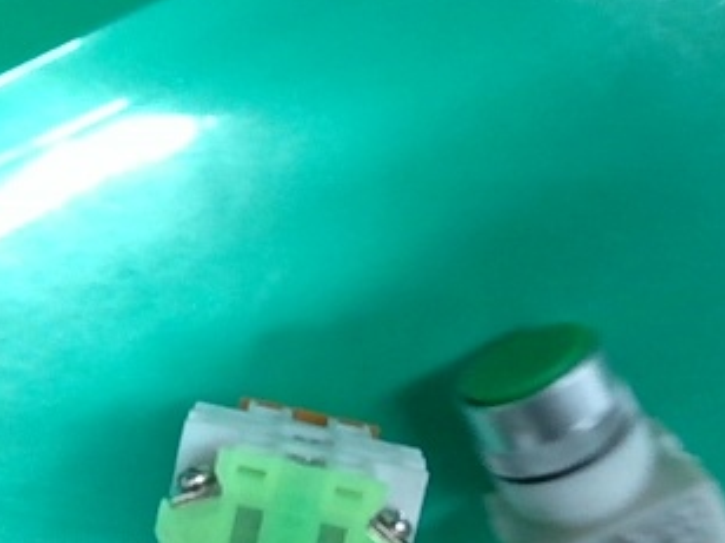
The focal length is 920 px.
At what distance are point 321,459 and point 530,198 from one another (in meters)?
0.066

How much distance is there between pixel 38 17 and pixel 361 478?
0.299ft

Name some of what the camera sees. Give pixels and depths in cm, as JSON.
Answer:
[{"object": "green button", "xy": [577, 468], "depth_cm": 15.2}]

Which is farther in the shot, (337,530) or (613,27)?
(613,27)

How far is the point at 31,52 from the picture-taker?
157 mm

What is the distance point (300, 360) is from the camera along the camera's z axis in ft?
0.571

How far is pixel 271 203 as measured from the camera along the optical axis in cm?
16.7

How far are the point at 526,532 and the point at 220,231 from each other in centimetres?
7.7

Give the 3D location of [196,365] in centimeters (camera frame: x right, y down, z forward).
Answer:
(-3.2, 1.8, 17.3)

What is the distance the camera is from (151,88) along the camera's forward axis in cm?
16.1

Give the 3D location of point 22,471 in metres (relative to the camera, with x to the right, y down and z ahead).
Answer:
(-0.067, 0.039, 0.175)

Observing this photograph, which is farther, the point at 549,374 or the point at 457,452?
the point at 457,452

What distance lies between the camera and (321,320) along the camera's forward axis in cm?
17.3

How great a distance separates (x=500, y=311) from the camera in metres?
0.174

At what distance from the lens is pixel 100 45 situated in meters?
0.159

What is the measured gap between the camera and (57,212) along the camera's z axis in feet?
0.541

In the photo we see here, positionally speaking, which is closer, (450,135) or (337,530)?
(337,530)

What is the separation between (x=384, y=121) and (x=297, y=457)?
64 mm
